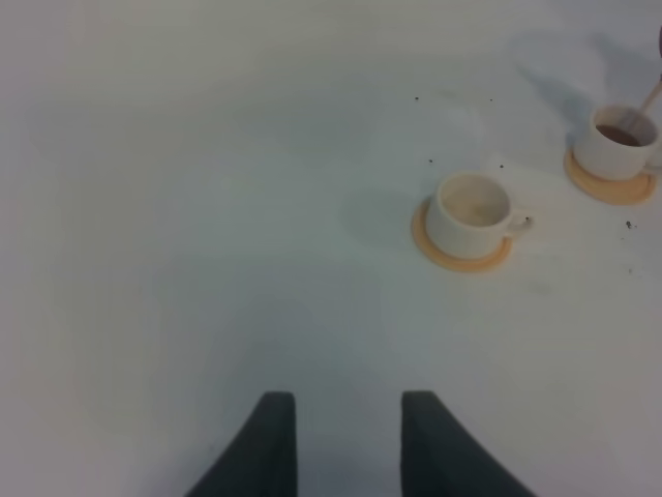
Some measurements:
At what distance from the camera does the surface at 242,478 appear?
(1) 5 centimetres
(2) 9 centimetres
(2) 9 centimetres

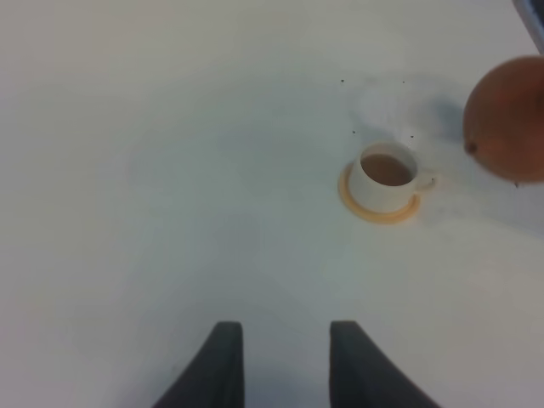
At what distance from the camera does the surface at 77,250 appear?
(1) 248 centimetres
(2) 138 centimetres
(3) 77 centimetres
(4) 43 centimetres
(4) 43 centimetres

